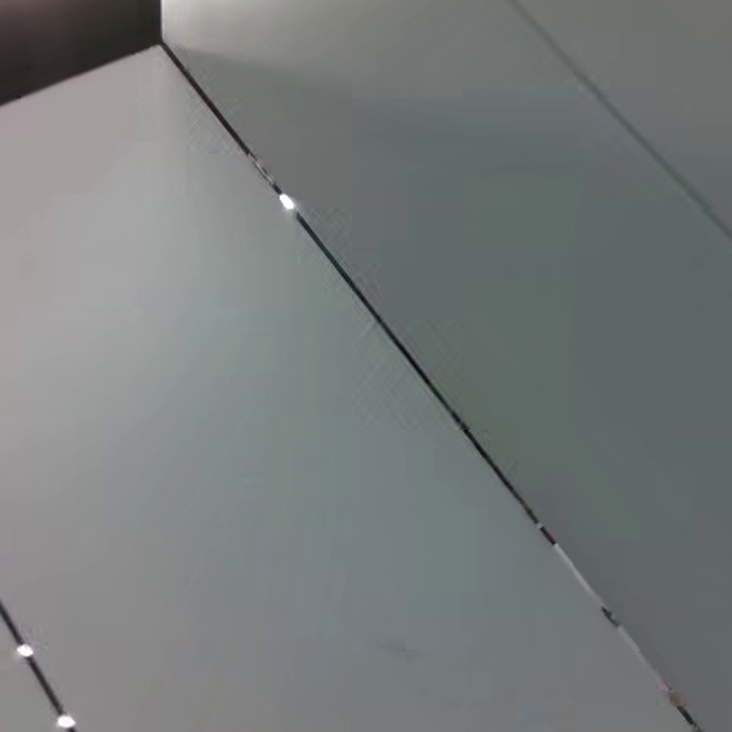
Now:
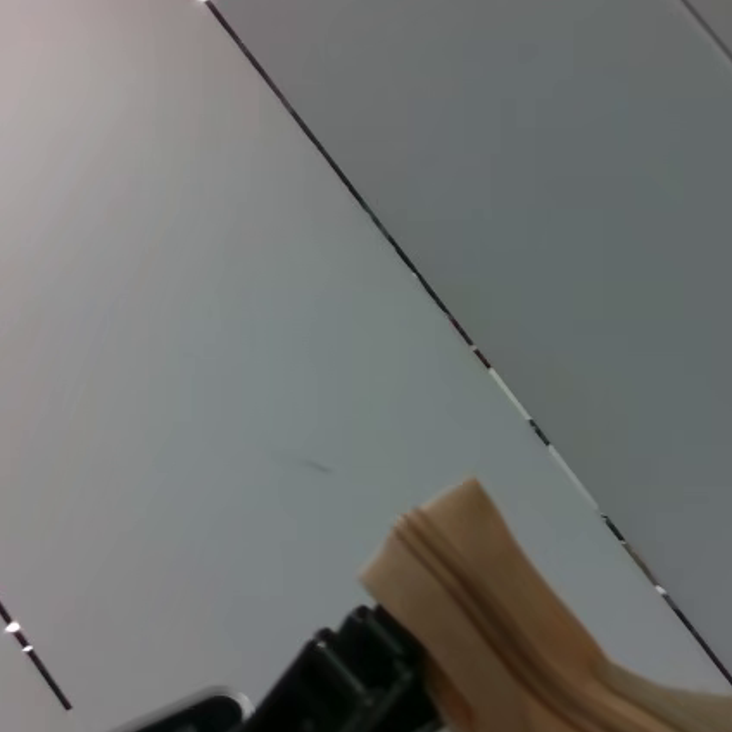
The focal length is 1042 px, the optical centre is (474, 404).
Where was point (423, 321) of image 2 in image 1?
[499, 505]
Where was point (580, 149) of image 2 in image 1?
[650, 354]
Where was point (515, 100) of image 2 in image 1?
[590, 311]
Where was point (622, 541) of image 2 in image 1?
[691, 727]
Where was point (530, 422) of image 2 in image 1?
[600, 604]
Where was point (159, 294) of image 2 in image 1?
[259, 475]
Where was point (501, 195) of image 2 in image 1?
[576, 392]
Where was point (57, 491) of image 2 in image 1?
[156, 658]
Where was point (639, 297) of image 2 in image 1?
[705, 488]
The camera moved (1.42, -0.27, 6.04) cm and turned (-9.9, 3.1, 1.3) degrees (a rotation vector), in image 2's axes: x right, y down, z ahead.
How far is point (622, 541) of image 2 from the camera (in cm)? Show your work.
Match in image 1: (691, 727)
Lens distortion: small
With the camera's turn undone = (691, 727) rotated by (9.9, -3.1, -1.3) degrees = (631, 532)
Parallax in x = 631 - 622 = 9 px, too small to triangulate
Depth by eye ~ 84.4 cm
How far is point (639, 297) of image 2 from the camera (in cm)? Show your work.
Match in image 1: (705, 488)
Lens distortion: small
With the camera's turn undone = (705, 488) rotated by (9.9, -3.1, -1.3) degrees = (646, 303)
Parallax in x = 646 - 639 = 7 px, too small to triangulate
Depth by eye ~ 68.7 cm
